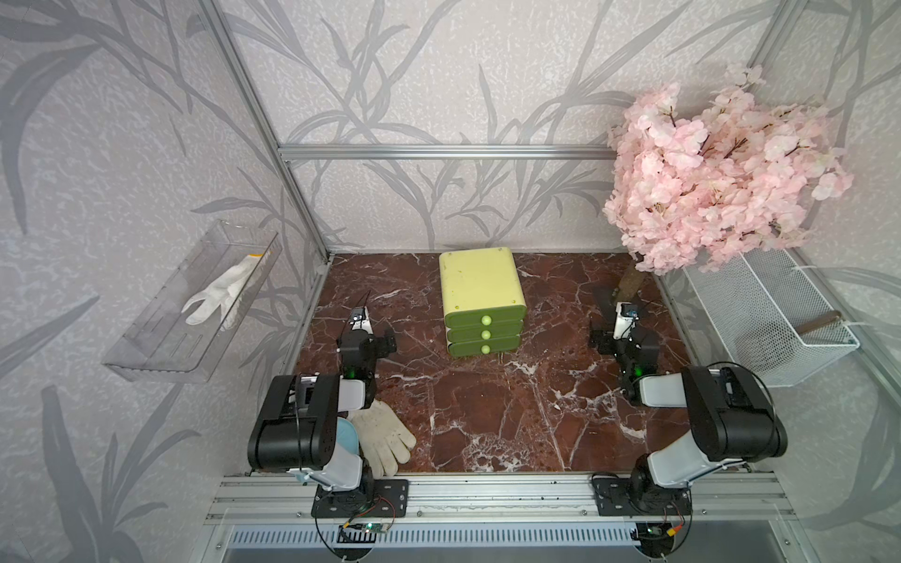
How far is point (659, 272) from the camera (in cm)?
86.8
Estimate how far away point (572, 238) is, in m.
1.240
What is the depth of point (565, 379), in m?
0.935
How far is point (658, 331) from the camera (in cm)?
103.1
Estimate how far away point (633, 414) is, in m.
0.871
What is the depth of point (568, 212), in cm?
115.4
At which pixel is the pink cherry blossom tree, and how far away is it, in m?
(696, 184), 0.681 m
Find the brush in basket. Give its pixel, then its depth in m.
(762, 351), 0.872 m
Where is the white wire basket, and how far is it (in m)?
(768, 313), 0.645 m
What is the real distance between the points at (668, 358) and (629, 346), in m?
0.309
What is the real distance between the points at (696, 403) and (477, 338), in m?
0.506
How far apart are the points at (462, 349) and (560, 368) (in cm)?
27.5
